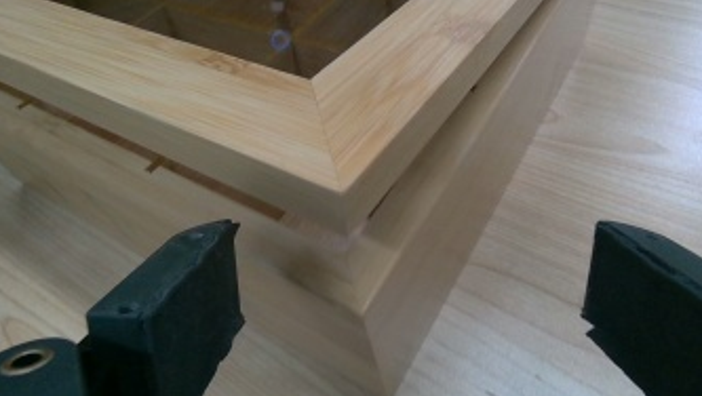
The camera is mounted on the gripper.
> Which is nearer to us in this shot, the surface at column 300, row 279 or the surface at column 502, row 106? Answer in a sentence.
Comparing how far the surface at column 300, row 279 and the surface at column 502, row 106 are from the camera, the nearer is the surface at column 300, row 279.
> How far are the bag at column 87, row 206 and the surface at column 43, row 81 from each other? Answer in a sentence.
I don't see any bag in this image.
> The surface at column 340, row 207 and the surface at column 138, row 293: which one is nearer to the camera? Answer in a sentence.
Of the two, the surface at column 340, row 207 and the surface at column 138, row 293, the one nearest the camera is the surface at column 138, row 293.
> Looking at this photo, what's the depth of the lid at column 142, row 102? Answer in a sentence.
The distance from the camera to the lid at column 142, row 102 is 0.10 m.
